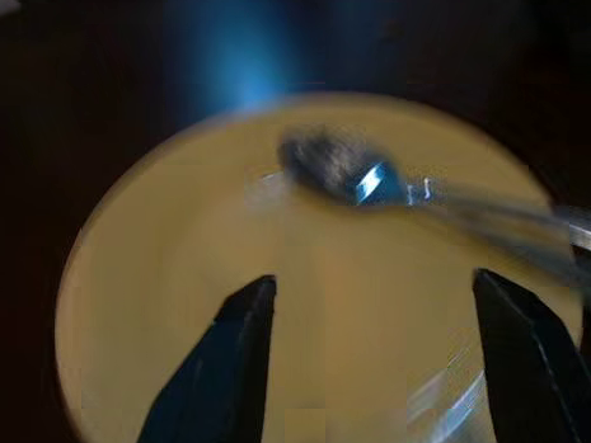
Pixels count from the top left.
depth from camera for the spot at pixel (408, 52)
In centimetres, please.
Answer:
approximately 32.9 cm
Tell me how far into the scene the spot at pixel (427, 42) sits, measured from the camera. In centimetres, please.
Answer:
approximately 33.6 cm
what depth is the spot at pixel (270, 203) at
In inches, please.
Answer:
approximately 9.5 in
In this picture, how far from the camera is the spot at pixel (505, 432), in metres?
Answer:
approximately 0.085 m
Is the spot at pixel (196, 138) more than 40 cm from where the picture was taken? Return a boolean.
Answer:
false
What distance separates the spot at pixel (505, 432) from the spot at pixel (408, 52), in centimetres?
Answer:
approximately 28.7 cm
